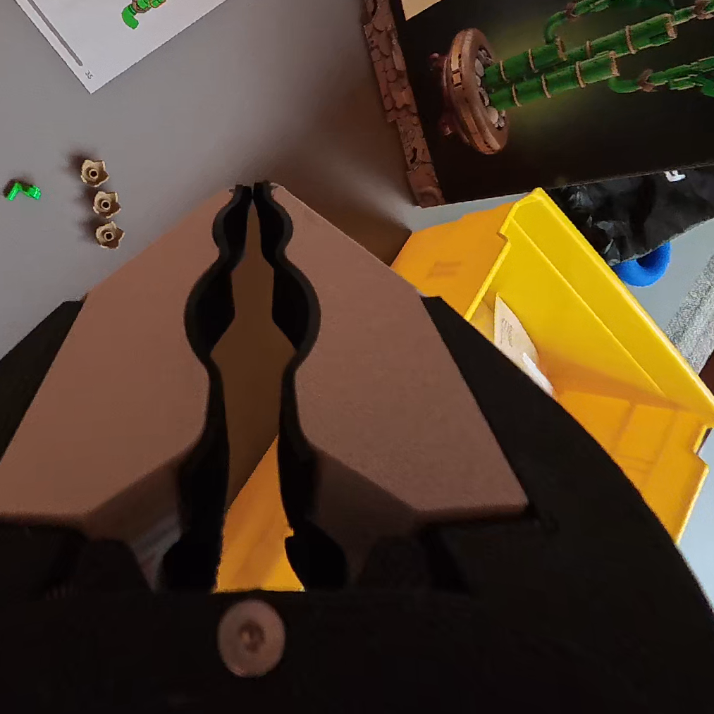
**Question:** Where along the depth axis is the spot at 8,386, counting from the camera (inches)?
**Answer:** roughly 3 inches

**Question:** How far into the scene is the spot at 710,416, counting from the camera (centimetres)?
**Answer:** roughly 41 centimetres

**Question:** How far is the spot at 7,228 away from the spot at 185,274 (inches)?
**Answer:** roughly 8 inches

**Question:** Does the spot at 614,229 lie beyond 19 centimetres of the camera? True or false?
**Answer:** true

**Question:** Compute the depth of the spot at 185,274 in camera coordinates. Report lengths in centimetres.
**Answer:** roughly 10 centimetres

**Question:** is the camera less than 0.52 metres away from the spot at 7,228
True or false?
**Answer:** true

